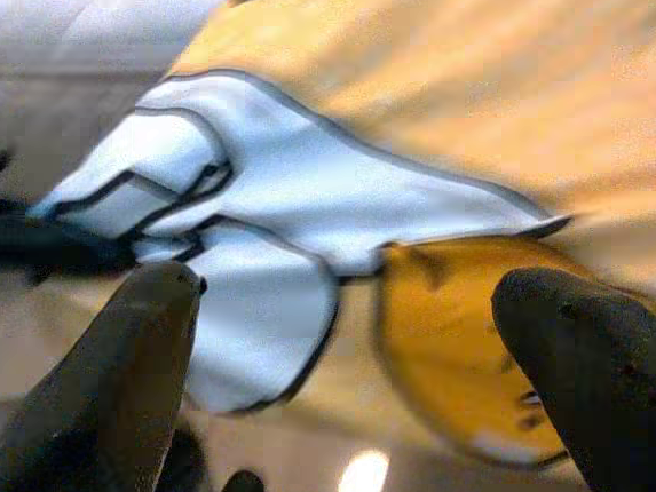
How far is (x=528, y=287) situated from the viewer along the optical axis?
93 mm

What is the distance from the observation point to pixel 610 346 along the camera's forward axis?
2.73 inches

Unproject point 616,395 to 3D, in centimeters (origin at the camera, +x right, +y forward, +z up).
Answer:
(4.2, 6.9, -2.2)

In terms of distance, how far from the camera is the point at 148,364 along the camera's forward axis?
7.0 centimetres

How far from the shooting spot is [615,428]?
0.07m

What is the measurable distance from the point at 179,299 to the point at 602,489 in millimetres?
79

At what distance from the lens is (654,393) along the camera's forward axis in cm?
6.3

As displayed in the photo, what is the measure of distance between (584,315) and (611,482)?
26mm

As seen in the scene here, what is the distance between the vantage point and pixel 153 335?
72 millimetres

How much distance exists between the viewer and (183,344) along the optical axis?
0.291ft

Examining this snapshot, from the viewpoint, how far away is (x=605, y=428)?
0.241ft

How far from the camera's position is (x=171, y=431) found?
0.08 m

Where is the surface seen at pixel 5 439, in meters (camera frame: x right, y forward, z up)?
(-0.040, 0.056, -0.024)

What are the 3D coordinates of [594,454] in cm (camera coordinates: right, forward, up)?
(4.4, 7.7, -3.4)

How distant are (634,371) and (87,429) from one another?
0.07 m
